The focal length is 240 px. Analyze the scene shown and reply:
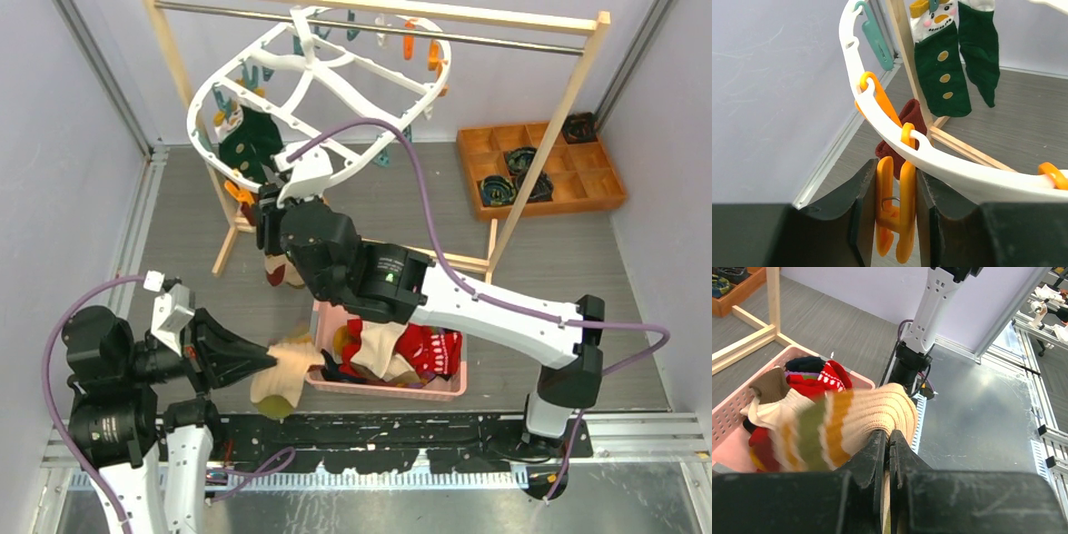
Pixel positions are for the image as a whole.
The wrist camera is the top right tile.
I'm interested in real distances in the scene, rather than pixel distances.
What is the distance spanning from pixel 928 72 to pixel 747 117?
1.307ft

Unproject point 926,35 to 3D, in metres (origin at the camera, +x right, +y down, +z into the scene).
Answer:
(0.055, -0.147, 0.360)

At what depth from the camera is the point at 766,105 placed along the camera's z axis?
558mm

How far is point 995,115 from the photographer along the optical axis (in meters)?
0.59

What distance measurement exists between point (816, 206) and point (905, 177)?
0.06 meters

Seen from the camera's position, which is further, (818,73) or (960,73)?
(818,73)

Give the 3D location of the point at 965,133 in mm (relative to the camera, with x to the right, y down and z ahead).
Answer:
(189, -1, 592)

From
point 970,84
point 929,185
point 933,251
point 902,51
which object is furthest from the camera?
point 970,84

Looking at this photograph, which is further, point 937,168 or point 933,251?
point 937,168

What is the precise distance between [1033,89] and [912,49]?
0.39m

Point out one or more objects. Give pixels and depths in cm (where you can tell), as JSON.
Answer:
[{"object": "white oval hanger", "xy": [945, 167]}, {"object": "dark green snowman sock", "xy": [941, 67], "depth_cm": 40.4}, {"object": "plain dark green sock", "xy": [981, 50], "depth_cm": 39.6}, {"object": "orange clip", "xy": [894, 223], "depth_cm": 12.4}, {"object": "dark red sock", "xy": [907, 118]}, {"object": "teal clip", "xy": [874, 34]}]

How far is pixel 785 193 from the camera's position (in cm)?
66.8

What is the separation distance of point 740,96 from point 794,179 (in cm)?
27.1

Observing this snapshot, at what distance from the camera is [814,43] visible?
0.61m

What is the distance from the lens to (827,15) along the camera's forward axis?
2.029ft

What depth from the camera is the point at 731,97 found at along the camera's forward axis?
0.49 m

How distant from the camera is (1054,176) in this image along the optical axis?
0.10 metres

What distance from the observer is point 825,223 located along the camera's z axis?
43mm
